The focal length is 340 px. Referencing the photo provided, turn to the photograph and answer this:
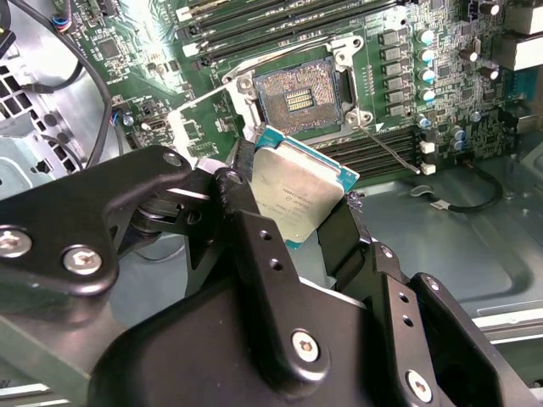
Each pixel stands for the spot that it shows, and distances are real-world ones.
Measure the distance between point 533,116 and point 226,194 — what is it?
0.243 meters

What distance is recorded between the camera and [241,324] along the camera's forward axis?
0.068 meters

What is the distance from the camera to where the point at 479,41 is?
227mm

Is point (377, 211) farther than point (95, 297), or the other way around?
point (377, 211)

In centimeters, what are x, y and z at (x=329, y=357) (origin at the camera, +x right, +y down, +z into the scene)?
(1.1, 3.0, 6.3)

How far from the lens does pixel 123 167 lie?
9.0 cm

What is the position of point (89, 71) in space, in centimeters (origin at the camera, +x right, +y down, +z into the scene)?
(-13.0, -9.3, 23.8)

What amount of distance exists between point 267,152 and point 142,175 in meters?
0.056

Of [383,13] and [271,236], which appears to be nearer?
[271,236]

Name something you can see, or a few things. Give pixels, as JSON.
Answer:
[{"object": "thin lever", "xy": [392, 151]}]

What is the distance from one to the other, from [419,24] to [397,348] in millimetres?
227

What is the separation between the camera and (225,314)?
2.69 inches

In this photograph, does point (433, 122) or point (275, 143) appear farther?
point (433, 122)

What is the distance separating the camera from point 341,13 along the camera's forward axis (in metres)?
0.220

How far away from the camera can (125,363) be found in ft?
0.174

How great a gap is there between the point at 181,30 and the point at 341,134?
0.138 meters

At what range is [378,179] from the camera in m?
0.291

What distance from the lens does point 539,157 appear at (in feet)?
0.708
